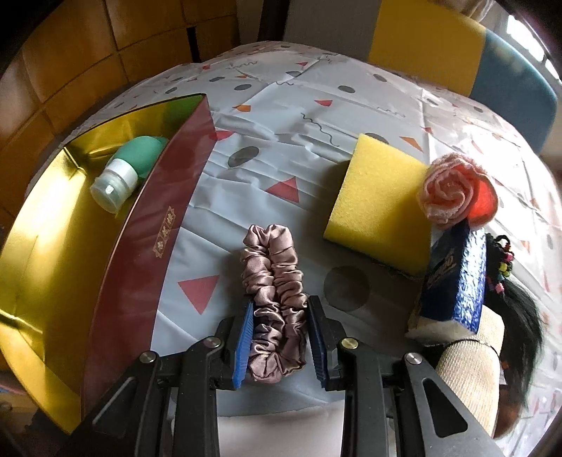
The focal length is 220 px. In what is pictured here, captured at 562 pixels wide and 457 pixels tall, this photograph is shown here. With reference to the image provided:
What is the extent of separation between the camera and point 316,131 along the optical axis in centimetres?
20.3

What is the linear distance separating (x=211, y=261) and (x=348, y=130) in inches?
7.75

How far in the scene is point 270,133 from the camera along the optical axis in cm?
20.1

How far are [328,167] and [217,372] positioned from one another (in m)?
0.17

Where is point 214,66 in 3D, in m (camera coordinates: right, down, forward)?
(-0.152, -0.420, 0.359)

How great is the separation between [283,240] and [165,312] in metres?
0.09

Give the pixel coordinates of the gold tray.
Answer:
(42, 225)

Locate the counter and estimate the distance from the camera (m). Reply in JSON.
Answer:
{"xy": [281, 116], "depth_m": 0.220}

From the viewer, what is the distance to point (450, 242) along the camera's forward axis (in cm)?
9.9

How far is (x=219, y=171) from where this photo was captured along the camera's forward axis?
17.5 cm

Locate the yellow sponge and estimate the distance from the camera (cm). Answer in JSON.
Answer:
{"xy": [376, 200], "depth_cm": 12.3}

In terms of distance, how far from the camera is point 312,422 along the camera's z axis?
3.53 inches

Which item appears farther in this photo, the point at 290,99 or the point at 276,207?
the point at 290,99

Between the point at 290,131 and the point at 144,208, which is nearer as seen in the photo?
the point at 144,208

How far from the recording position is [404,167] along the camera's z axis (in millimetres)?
139

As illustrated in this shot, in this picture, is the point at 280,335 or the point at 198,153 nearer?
the point at 280,335

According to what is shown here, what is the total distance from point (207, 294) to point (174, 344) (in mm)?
38

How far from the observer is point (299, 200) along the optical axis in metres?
0.16

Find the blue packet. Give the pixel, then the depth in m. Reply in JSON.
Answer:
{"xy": [453, 281], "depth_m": 0.082}

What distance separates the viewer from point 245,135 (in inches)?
7.88

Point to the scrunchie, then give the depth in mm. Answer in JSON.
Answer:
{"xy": [272, 299], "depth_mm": 113}

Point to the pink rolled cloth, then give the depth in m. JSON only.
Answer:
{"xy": [448, 190], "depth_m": 0.086}

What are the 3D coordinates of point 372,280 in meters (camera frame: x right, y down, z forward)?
(0.060, 0.023, 0.129)
